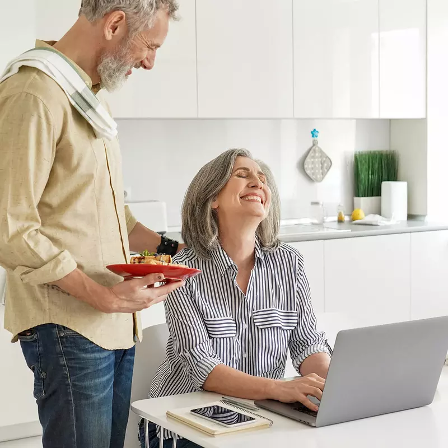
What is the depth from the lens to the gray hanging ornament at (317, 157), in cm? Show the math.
Opposite edges: (318, 132), (307, 176)
Actual size across the view ≈ 28.9 cm
Size in pixels = √((318 − 307)² + (176 − 132)²) = 45 px
Focal length ≈ 710 px
Depth = focal length × actual size / size in pixels = 710 × 28.9 / 45 = 456.0 cm
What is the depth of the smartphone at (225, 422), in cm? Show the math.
Opposite edges: (190, 410), (255, 420)
Actual size across the view ≈ 13.1 cm
Size in pixels = √((255 − 190)² + (420 − 410)²) = 66 px
Depth = focal length × actual size / size in pixels = 710 × 13.1 / 66 = 140.9 cm
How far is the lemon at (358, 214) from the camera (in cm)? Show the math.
Opposite edges: (351, 216), (365, 216)
Actual size across the view ≈ 8.8 cm
Size in pixels = 365 − 351 = 14 px
Depth = focal length × actual size / size in pixels = 710 × 8.8 / 14 = 446.3 cm
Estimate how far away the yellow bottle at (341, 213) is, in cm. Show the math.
Opposite edges: (340, 204), (340, 222)
Actual size across the view ≈ 11.7 cm
Size in pixels = 222 − 204 = 18 px
Depth = focal length × actual size / size in pixels = 710 × 11.7 / 18 = 461.5 cm
